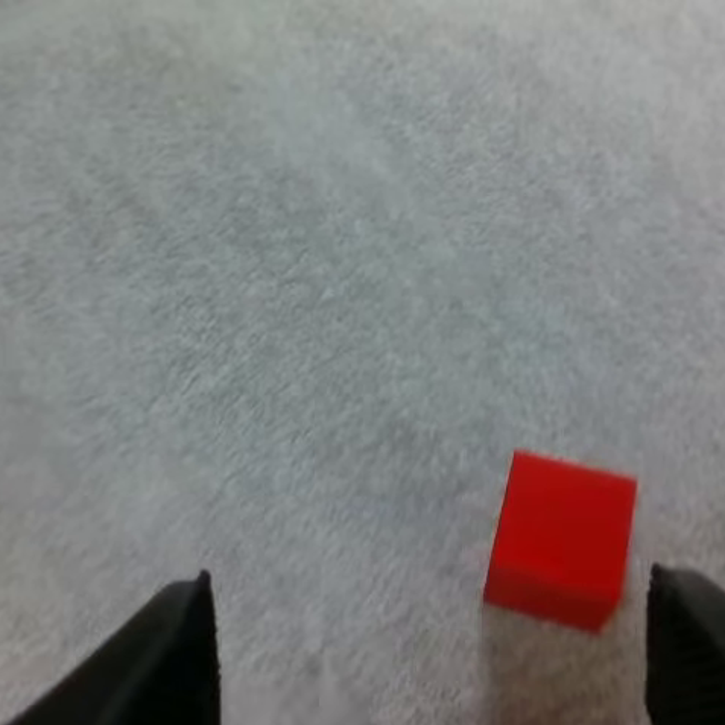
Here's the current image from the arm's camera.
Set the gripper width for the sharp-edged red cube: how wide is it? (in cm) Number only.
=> 3.9
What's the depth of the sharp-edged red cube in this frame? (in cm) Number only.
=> 28.0
